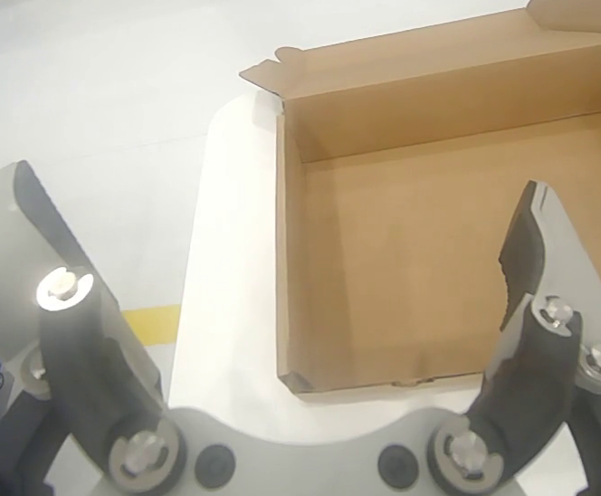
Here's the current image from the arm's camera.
distance camera the point at (334, 153)
Use centimeters.

40.1 cm

distance camera the point at (359, 181)
Use centimeters.

38.6 cm

distance camera the point at (338, 296)
Use centimeters.

34.1 cm

distance camera the point at (218, 453)
Use centimeters.

6.8 cm

